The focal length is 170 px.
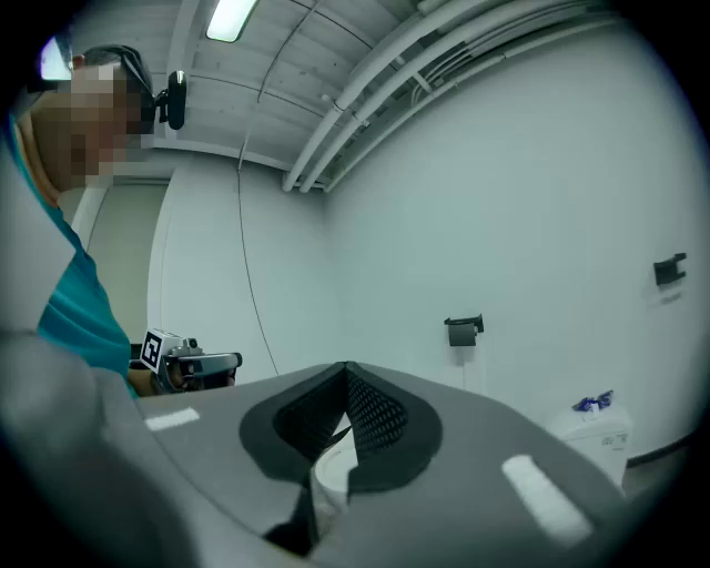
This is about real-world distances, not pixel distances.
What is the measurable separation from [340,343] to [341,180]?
5.472 ft

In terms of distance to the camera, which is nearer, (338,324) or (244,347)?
(244,347)

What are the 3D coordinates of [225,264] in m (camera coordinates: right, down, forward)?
(-0.972, -0.129, 1.077)

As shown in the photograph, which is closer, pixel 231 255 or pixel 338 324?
pixel 231 255

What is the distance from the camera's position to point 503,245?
0.669 m

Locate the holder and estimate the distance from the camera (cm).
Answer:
(464, 330), 72.7 cm

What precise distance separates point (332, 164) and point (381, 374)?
218.6cm

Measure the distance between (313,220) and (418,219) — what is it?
1.129 metres

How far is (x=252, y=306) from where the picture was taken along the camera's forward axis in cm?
113.4

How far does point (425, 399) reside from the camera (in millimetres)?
62

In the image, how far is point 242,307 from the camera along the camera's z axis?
108.6 cm

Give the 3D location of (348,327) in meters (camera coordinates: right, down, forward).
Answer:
(-0.059, 0.433, 1.539)

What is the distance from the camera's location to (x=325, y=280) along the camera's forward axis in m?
1.603

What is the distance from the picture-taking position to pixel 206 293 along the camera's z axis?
37.34 inches

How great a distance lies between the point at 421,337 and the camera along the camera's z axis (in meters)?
1.013

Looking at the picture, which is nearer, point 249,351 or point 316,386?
point 316,386

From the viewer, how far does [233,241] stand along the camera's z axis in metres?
1.148

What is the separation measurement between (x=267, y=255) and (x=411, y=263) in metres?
1.130
